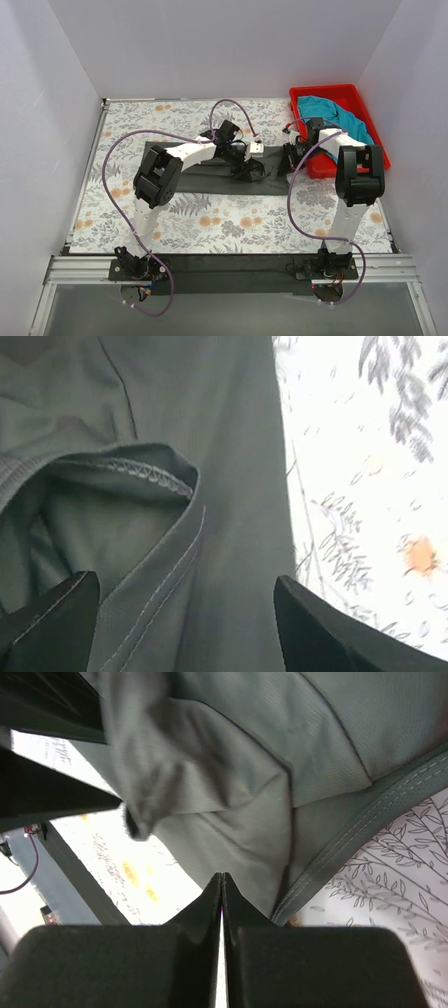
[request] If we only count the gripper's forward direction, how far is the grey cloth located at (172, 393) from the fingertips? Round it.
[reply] around 9 cm
